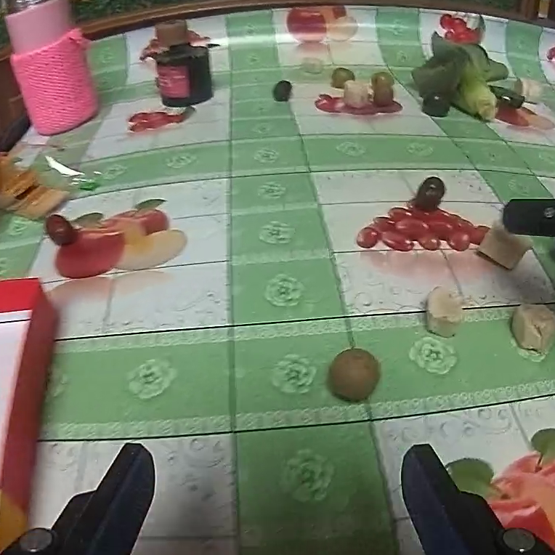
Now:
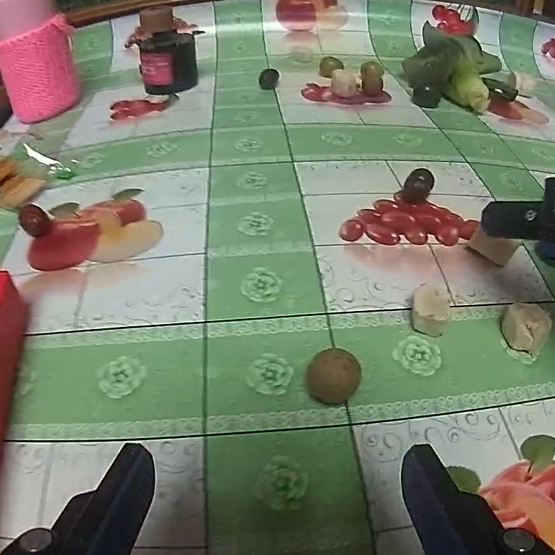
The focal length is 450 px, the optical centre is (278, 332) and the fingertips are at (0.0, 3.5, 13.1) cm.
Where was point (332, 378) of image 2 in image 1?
[352, 377]
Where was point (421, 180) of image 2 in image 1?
[432, 188]
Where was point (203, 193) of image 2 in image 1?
[223, 203]
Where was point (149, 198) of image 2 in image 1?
[171, 208]
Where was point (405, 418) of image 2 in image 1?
[422, 414]
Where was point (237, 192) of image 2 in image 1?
[257, 201]
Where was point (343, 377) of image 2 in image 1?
[363, 376]
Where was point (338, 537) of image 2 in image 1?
[360, 525]
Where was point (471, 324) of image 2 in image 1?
[483, 325]
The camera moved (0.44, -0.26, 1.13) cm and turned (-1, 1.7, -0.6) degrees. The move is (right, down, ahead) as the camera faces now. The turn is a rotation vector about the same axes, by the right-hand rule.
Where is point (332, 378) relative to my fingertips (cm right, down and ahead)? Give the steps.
Same point in image 1: (352, 377)
Lens distortion: small
Corrected for the turn = (352, 377) rotated by (1, -1.7, 0.6) degrees = (338, 370)
Disparity in y = 370 − 378 = -8 px, too small to triangulate
Depth ≈ 17.0 cm
Right of the camera = (x − centre x) × depth ÷ focal length = (332 − 278) × 17.0 ÷ 450 = 2.0 cm
Down from the camera = (y − centre y) × depth ÷ focal length = (378 − 332) × 17.0 ÷ 450 = 1.7 cm
From the fingertips = (right, down, depth) − fingertips = (2.0, 1.7, 17.0) − (0.0, 3.5, 13.1) = (2.0, -1.8, 3.9) cm
Between the fingers? no
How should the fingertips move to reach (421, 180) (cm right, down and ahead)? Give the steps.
Same point in image 1: (432, 188)
Lens distortion: too large to triangulate
Depth ≈ 25.6 cm
Right of the camera ≈ 8.8 cm
Down from the camera ≈ -9.4 cm
From the fingertips = (right, down, depth) − fingertips = (8.8, -9.4, 25.6) − (0.0, 3.5, 13.1) = (8.8, -12.9, 12.5) cm
Between the fingers? no
